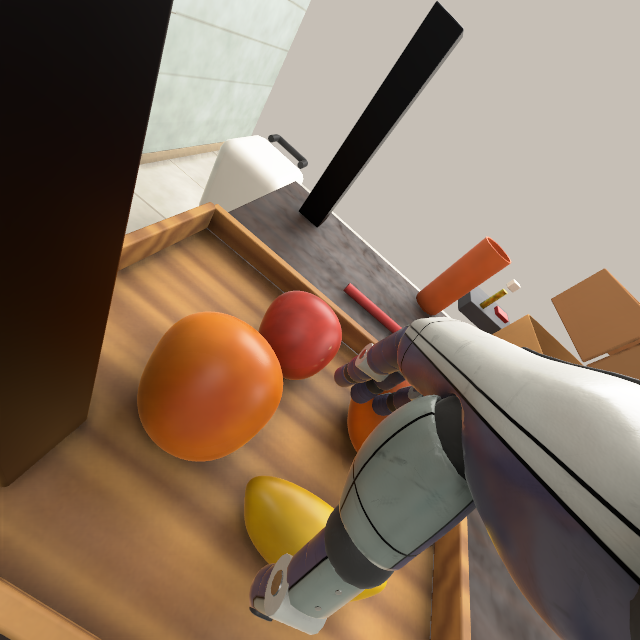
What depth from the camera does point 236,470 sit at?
21.1 cm

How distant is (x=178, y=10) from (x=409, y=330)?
1.692 metres

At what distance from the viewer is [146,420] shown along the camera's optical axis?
0.164m

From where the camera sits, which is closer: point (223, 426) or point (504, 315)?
point (223, 426)

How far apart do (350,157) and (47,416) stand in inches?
18.18

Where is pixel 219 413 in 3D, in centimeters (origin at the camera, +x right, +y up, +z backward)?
(-5.3, -4.9, -16.0)

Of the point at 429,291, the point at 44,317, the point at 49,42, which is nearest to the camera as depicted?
the point at 49,42

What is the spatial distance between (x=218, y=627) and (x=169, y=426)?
11.2 cm

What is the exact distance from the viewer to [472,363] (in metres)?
0.080

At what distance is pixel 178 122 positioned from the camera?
1.586 metres

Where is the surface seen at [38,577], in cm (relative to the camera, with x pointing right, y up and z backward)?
(-12.8, -11.7, -13.8)

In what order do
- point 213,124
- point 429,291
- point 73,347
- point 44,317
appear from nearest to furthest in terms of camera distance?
point 44,317 → point 73,347 → point 429,291 → point 213,124

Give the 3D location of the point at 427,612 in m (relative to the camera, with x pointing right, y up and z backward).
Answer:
(0.082, -0.223, -0.231)

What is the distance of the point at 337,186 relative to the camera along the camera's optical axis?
48.4cm

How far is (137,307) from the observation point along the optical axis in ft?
0.777

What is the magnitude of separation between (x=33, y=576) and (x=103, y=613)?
0.118 feet

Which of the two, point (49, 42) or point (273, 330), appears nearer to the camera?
point (49, 42)

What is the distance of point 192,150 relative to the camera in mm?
1842

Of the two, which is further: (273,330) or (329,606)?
(273,330)

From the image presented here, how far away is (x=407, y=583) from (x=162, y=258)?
1.109 feet

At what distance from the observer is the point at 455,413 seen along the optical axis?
7.5 cm

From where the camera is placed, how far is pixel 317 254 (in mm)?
485

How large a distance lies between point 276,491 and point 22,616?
10.9 centimetres
